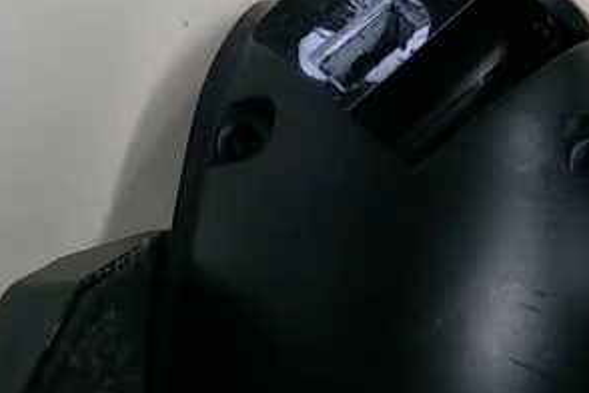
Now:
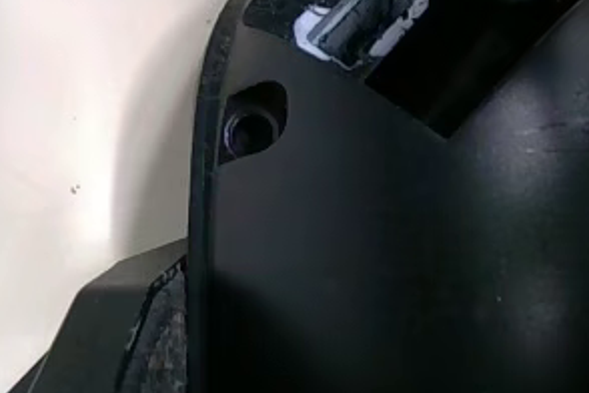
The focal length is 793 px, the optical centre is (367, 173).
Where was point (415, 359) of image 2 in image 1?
moved
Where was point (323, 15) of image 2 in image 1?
moved
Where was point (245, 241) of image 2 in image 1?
moved
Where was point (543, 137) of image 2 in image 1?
moved
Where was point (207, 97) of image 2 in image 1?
on the gripper
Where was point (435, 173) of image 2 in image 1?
moved
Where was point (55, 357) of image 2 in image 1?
on the gripper
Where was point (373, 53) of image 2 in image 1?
moved
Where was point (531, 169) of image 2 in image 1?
moved
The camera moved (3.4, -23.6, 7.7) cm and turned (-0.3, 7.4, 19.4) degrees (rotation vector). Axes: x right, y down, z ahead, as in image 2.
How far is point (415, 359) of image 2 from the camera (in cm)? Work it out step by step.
Match in image 1: it moved, so can't triangulate
Estimated depth ≈ 7.7 cm
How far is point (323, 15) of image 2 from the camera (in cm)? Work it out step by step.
Match in image 1: it moved, so can't triangulate
Estimated depth ≈ 8.8 cm
